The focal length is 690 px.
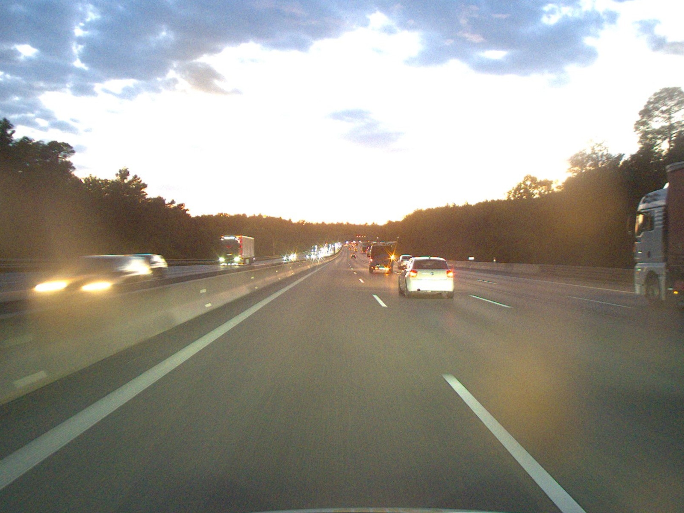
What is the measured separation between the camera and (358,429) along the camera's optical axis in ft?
19.8

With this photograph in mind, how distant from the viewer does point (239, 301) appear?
2218cm

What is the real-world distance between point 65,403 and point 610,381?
246 inches

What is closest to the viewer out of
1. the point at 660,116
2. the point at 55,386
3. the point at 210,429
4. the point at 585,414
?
the point at 210,429

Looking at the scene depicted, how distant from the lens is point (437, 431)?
6.04 meters

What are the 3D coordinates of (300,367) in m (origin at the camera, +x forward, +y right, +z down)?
(9.40, -0.57, 1.43)

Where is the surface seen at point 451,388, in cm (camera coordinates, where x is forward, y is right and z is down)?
(793, 126, 144)

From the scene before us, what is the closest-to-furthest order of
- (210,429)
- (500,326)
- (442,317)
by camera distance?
1. (210,429)
2. (500,326)
3. (442,317)

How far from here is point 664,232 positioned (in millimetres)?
20279

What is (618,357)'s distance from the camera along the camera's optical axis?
34.3 feet

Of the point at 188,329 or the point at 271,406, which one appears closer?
the point at 271,406

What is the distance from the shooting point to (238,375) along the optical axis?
28.3 ft

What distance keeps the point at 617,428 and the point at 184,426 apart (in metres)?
3.85

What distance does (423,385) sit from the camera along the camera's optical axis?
808cm

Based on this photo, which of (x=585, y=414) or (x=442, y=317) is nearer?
(x=585, y=414)

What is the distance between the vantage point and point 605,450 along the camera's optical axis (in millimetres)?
5451

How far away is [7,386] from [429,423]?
425cm

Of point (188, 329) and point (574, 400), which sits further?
point (188, 329)

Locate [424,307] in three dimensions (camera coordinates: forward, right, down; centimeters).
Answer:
(1994, 240, 140)

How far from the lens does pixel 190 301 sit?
16.2 meters

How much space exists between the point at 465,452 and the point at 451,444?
0.21 meters

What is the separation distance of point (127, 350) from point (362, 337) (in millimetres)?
4152

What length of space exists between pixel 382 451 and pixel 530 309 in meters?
14.8
